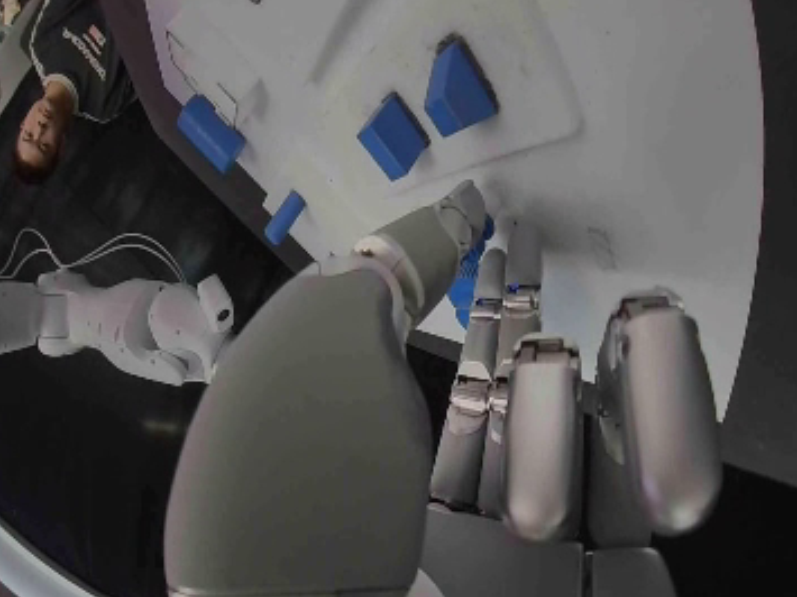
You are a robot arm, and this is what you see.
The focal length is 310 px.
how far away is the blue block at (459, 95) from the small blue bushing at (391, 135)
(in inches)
1.4 inches
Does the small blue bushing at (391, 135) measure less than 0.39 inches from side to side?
no
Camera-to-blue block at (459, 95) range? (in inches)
2.9 inches
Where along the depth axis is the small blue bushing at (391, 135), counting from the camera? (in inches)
4.1 inches
